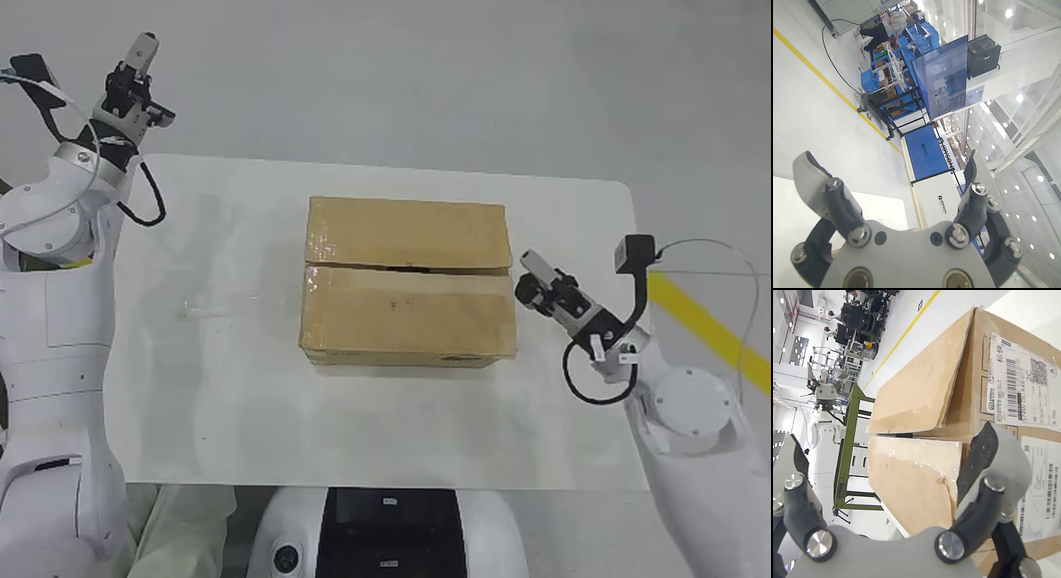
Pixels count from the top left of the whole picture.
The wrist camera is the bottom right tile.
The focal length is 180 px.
Which one's further back, point (785, 314) or point (994, 373)?
[A] point (785, 314) [B] point (994, 373)
Answer:
A
As seen in the photo, which lies farther from the camera: point (946, 299) or point (831, 345)?
[A] point (946, 299) [B] point (831, 345)
Answer:
B
depth of point (980, 487)
[A] 8 centimeters [B] 13 centimeters [C] 5 centimeters
Answer:
A
What's the distance between point (946, 299) and point (847, 370)?
[A] 430 centimeters [B] 662 centimeters
Answer:
A
In three-dimensional space, how far apart are point (994, 373) and point (776, 356)?
[A] 783 centimeters [B] 1332 centimeters
Answer:
A
please estimate depth for point (776, 356)
[A] 539 centimeters [B] 60 centimeters [C] 125 centimeters [D] 260 centimeters
Answer:
A
